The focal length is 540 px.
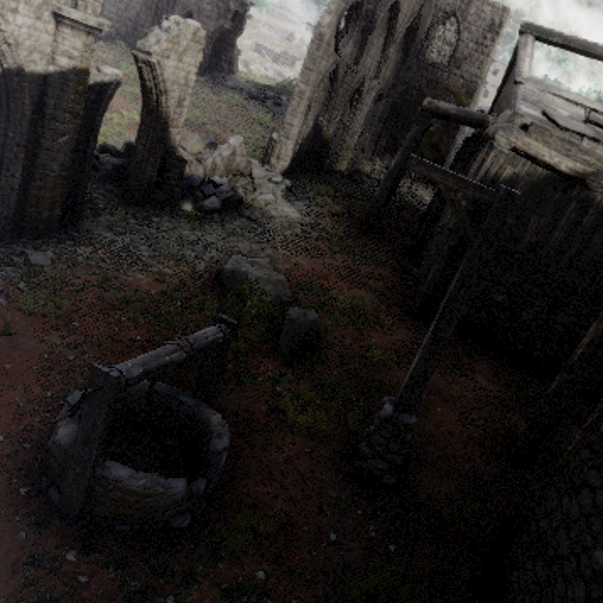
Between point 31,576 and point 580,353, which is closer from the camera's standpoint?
point 31,576

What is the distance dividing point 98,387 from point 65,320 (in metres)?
4.33

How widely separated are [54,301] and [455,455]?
287 inches

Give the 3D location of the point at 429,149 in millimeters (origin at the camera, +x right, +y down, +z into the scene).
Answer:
(8438, -9721, 34003)

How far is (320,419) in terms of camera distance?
9.11m

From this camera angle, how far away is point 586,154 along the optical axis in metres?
12.3

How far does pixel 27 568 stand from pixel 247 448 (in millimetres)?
3066

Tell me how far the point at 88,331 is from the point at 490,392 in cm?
812

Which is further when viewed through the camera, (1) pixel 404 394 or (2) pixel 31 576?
(1) pixel 404 394

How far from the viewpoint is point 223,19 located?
126ft

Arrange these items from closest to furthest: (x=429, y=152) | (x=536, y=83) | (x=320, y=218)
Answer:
1. (x=536, y=83)
2. (x=320, y=218)
3. (x=429, y=152)

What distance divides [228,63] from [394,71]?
17348 mm

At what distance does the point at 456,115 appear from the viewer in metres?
17.1

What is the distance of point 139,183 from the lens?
562 inches

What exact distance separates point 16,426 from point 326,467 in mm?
4125

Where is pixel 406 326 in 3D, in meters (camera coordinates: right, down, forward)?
(2.72, 0.65, 13.33)

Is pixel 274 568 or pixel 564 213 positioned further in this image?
pixel 564 213

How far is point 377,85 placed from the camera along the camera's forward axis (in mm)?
26688

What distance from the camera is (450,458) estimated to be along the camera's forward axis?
30.1ft

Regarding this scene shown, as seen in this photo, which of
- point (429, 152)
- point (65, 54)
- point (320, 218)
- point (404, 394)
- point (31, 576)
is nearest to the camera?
point (31, 576)

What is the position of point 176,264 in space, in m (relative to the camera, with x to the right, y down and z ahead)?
(-2.56, -0.78, 12.31)

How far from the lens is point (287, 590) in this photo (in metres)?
6.30

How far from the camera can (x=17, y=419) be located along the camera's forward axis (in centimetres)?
743
